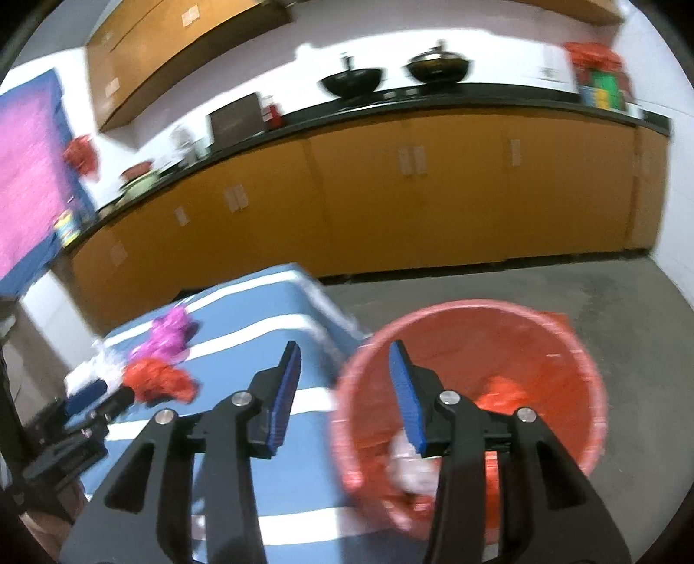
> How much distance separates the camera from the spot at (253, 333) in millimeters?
353 millimetres.
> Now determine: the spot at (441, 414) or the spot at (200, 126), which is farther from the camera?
The spot at (200, 126).
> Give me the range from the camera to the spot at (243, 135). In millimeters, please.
1358 millimetres.
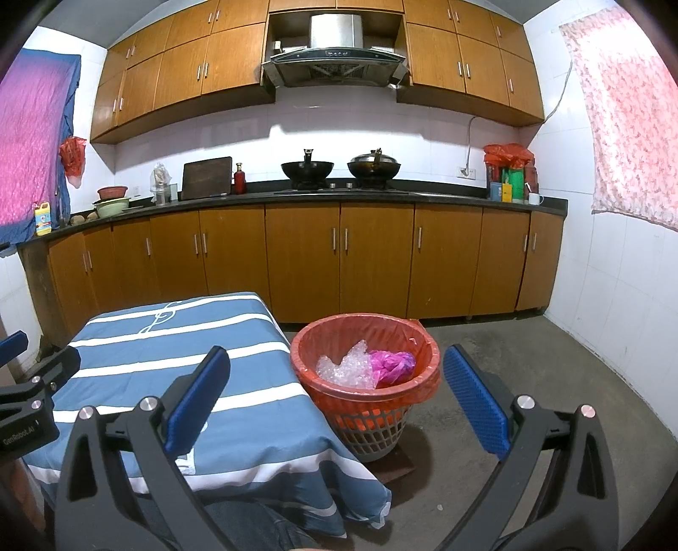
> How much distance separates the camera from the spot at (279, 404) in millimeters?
328 millimetres.
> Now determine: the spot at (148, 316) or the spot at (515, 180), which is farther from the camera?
The spot at (515, 180).
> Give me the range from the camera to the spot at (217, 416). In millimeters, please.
291 millimetres.
